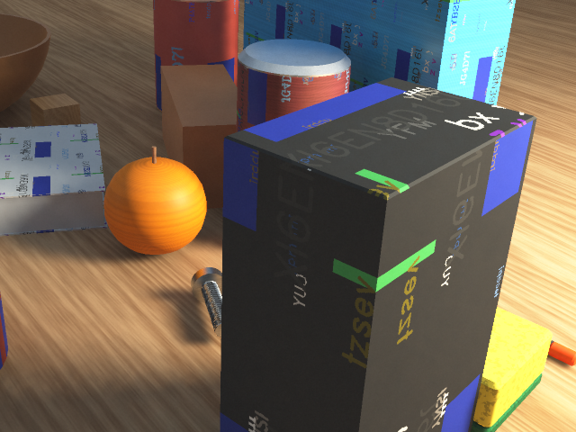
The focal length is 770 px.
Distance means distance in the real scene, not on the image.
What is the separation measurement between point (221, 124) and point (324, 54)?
3.75 inches

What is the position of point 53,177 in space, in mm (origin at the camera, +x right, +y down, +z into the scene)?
(-153, -25, 499)

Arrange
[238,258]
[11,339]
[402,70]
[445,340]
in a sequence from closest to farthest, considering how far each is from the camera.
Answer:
[238,258] < [445,340] < [11,339] < [402,70]

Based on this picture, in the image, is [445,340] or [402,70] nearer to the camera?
[445,340]

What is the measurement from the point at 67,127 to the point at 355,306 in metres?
0.407

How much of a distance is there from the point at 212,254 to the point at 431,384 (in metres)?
0.218

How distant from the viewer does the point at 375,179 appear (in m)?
0.220

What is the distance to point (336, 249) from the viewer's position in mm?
229

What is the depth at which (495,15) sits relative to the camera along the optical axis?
0.427 m

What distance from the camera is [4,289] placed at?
42.9 centimetres

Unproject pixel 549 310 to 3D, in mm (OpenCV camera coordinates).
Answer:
(149, 54, 439)

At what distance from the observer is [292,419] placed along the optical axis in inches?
10.60

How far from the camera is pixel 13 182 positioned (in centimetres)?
49.0

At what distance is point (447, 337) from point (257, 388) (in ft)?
0.236

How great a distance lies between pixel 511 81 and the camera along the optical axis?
838mm

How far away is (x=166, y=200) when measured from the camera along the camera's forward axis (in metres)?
0.440

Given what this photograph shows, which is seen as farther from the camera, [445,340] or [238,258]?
[445,340]
